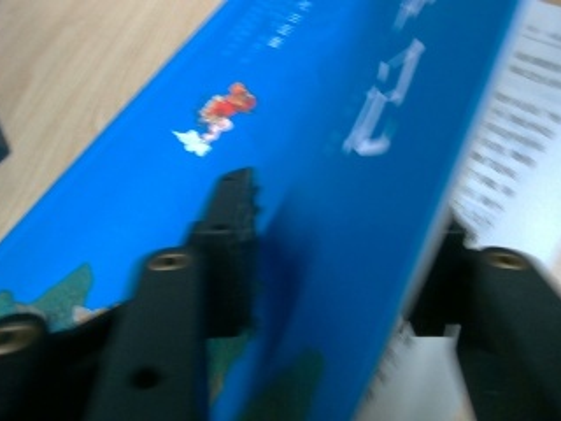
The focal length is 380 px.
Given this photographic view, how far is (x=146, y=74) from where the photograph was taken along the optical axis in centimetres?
21.8

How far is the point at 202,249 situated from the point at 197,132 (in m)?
0.080

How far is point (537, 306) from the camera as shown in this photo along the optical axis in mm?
60

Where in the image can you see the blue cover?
(332, 106)

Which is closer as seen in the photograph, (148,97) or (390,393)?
(390,393)

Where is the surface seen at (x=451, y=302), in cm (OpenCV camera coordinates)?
(3.6, 1.9, 7.9)

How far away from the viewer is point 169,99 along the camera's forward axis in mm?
161

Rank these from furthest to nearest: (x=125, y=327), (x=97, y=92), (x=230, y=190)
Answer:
1. (x=97, y=92)
2. (x=230, y=190)
3. (x=125, y=327)

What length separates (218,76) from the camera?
15.8 centimetres

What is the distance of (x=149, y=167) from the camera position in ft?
0.490

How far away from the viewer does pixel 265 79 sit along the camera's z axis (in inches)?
6.06

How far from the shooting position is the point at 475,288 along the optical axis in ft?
0.224

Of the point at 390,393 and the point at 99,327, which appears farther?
the point at 390,393

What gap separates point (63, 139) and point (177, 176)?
11.2cm

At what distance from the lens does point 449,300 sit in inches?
3.12

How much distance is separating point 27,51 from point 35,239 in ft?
0.561

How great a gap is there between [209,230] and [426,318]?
0.165 feet

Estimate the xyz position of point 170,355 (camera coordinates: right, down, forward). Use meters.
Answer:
(-0.015, 0.020, 0.054)
